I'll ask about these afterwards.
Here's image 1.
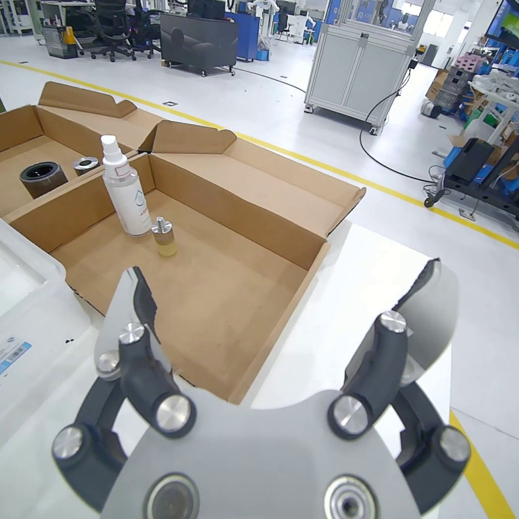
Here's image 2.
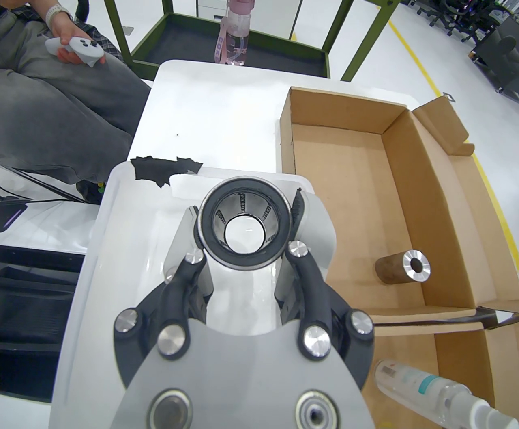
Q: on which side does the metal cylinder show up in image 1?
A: left
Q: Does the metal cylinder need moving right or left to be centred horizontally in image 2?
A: left
